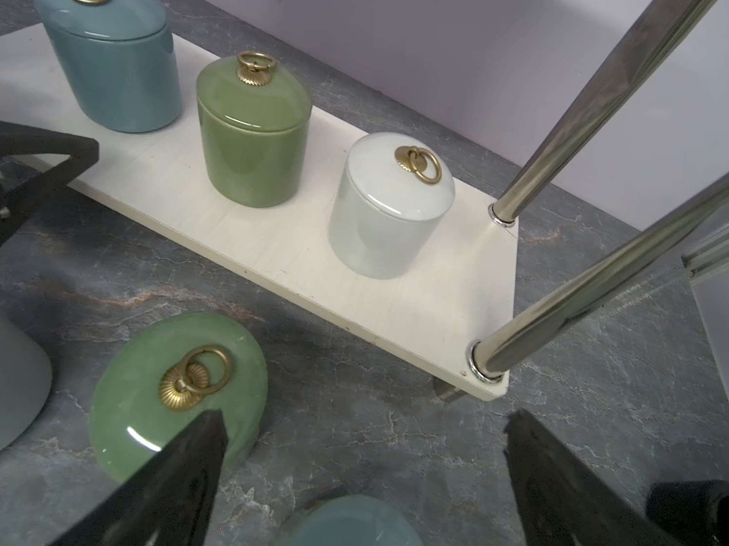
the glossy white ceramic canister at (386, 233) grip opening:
6.7 centimetres
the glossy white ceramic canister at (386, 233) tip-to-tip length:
9.7 centimetres
